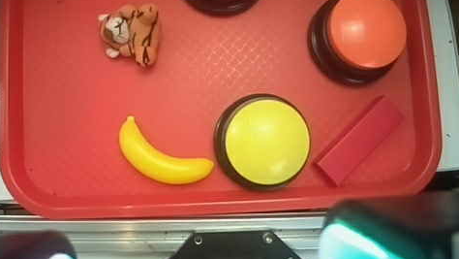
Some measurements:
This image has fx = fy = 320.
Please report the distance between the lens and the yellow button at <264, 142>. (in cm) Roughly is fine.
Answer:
Looks like 26 cm.
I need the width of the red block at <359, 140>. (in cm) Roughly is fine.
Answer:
Best guess: 3 cm.
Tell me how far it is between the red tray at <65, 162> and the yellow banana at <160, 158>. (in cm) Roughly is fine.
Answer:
Roughly 9 cm in a straight line.
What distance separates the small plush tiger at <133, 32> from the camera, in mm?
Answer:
Estimated at 269 mm.
